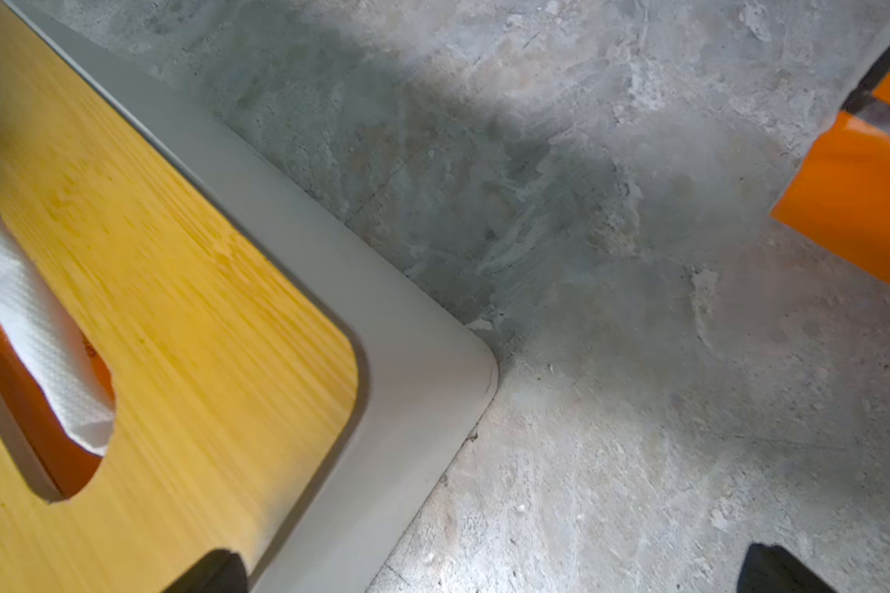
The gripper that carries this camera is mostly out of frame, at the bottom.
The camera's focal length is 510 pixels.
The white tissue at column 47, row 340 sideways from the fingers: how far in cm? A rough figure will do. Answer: left 12
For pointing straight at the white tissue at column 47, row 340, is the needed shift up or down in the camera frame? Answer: up
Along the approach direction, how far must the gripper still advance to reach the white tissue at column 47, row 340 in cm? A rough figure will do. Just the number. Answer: 5
